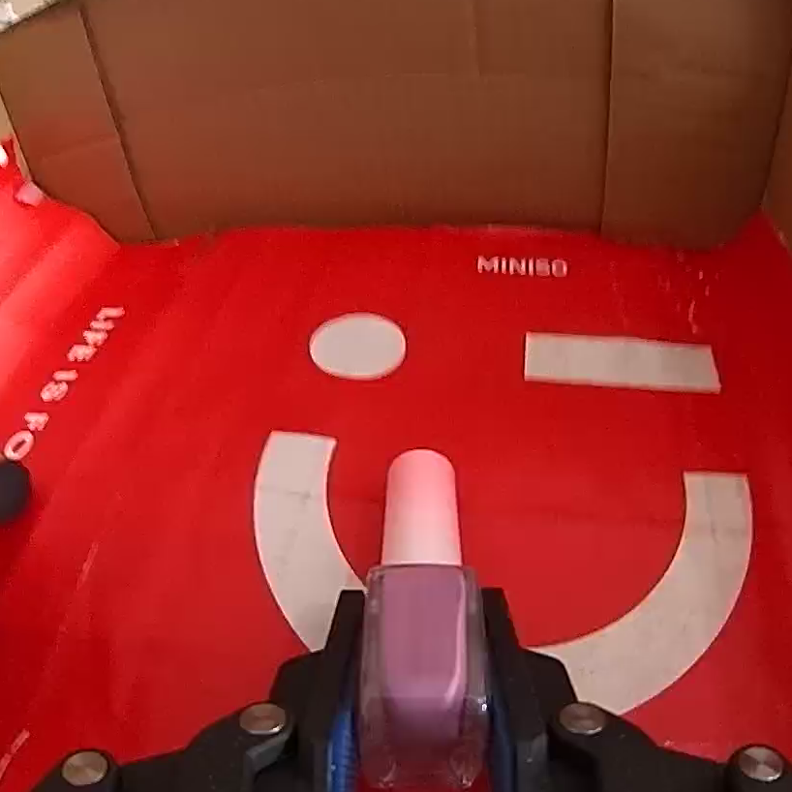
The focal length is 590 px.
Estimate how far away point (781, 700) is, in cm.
11.0
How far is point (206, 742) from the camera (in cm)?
6.8
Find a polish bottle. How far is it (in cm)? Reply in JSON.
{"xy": [421, 656], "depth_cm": 8.9}
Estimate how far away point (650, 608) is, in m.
0.132
